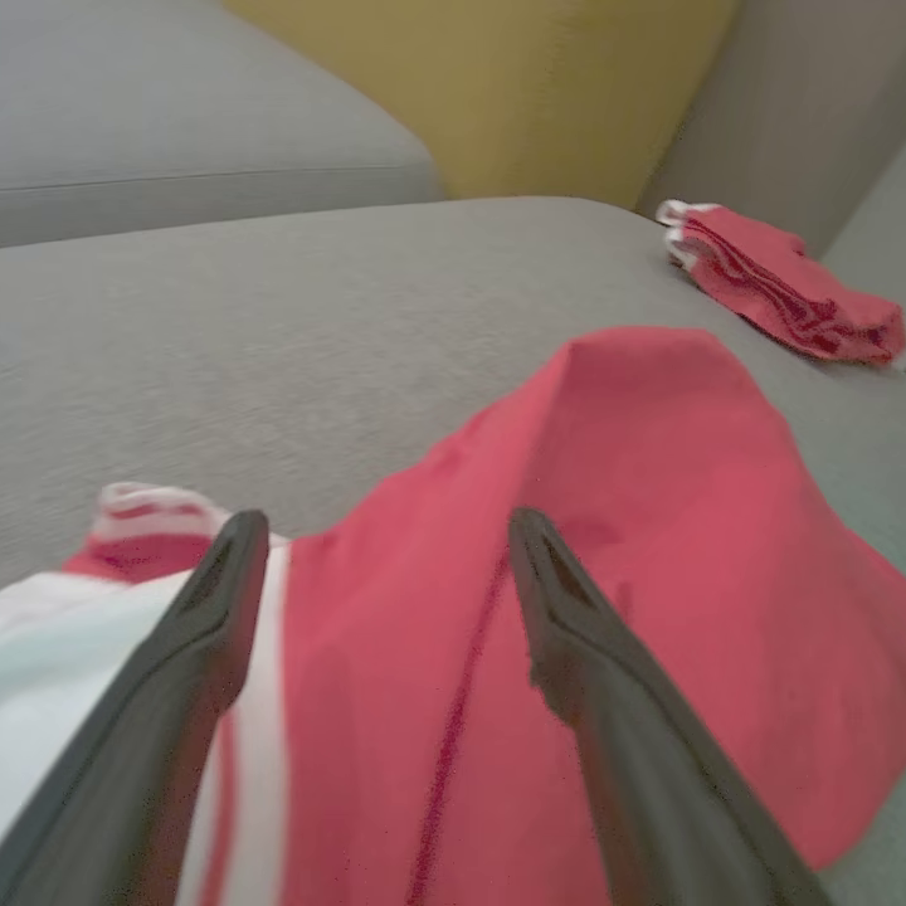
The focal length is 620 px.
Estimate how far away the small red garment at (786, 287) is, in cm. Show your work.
Physical span ≈ 20.1 cm
Endpoints: (661, 205), (894, 358)
Apparent span = √((894 - 661)² + (358 - 205)²) = 279 px
Depth = focal length · physical span / apparent span = 620 · 20.1 / 279 = 44.7 cm
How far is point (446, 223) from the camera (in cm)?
42.2
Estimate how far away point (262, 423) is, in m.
0.224
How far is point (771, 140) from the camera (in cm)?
72.0
